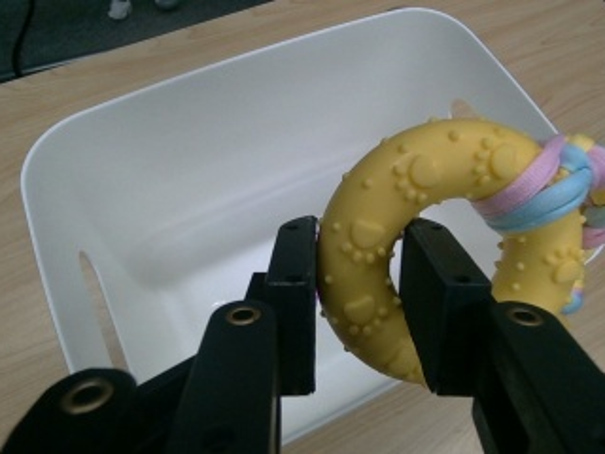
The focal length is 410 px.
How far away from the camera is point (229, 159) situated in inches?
11.71

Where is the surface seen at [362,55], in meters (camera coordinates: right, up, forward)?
(0.039, 0.111, 0.265)

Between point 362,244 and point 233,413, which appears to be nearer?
point 233,413

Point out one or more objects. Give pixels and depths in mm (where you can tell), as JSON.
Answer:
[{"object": "tub", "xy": [155, 190], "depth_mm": 282}, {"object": "ring toy", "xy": [363, 239]}]

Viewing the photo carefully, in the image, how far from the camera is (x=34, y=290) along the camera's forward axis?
1.042ft

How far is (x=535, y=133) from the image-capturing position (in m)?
0.228

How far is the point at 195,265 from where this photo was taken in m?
0.325

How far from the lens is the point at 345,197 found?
0.094m

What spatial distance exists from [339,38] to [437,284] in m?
0.206

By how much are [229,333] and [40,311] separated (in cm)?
30.9

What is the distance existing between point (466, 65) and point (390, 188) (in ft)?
0.661

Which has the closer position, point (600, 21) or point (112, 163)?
point (112, 163)

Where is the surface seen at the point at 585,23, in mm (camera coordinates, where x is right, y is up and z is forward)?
(333, 239, 465)

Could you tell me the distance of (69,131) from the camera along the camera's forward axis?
0.207m

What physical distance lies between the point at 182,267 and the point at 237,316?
0.263 m

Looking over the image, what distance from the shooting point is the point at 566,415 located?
49 millimetres

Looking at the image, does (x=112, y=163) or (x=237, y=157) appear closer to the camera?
(x=112, y=163)

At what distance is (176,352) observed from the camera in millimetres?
299
